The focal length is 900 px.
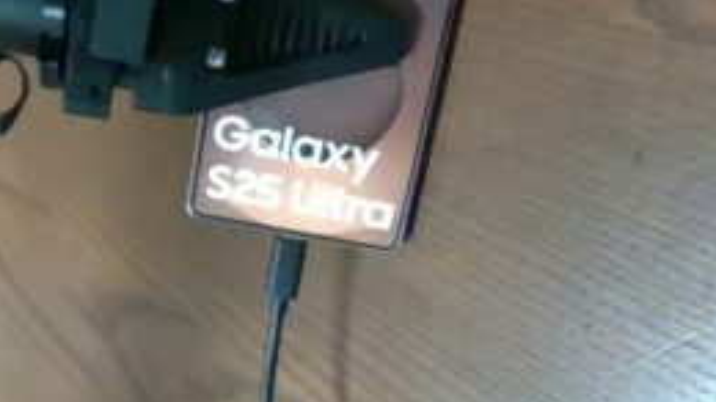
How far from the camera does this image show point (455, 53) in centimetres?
30.4

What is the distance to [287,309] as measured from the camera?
37.8 centimetres

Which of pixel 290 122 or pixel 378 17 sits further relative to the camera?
pixel 290 122

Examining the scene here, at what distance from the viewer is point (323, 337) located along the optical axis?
36.4 centimetres

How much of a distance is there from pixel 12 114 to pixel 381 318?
0.972 ft

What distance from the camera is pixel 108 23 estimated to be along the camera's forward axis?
25.5cm

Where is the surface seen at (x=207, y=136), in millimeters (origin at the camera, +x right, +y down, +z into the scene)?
(-52, -23, 313)

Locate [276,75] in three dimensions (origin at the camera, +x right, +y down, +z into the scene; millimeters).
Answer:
(-26, -41, 288)

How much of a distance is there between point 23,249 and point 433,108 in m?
0.34

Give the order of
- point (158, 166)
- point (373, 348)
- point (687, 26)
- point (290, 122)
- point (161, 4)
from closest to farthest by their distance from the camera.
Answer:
point (687, 26) → point (161, 4) → point (290, 122) → point (373, 348) → point (158, 166)

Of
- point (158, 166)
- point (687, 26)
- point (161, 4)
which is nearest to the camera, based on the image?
point (687, 26)

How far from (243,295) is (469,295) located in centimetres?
12.6

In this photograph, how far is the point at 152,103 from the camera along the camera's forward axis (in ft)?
0.92

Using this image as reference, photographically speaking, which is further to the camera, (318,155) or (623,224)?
(318,155)

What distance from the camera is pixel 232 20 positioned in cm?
27.5

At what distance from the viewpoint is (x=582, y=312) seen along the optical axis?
0.28m

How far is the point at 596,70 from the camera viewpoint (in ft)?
0.88

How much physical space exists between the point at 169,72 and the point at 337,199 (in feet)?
0.26

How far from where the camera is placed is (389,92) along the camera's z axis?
30.7cm

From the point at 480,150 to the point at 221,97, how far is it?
0.287 ft

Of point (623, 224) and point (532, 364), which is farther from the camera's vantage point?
point (532, 364)

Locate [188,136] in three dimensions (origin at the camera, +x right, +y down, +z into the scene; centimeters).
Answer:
(-7.9, -3.1, 41.9)

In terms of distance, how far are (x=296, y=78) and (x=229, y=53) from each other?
0.02 metres
